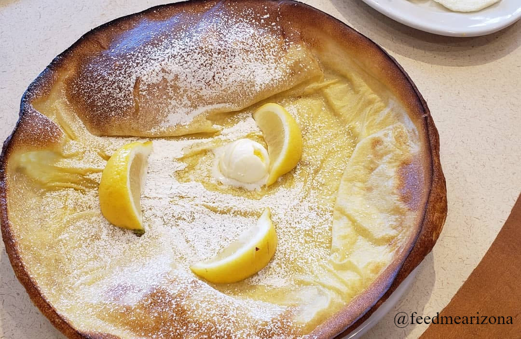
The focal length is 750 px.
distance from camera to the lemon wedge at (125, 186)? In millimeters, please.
521 mm
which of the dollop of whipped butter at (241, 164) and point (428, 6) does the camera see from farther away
point (428, 6)
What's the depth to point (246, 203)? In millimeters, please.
549 mm
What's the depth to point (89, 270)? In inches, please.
20 in
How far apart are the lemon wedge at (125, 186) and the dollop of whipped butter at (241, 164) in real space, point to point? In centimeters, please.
9 cm
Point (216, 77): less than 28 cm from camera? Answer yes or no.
no
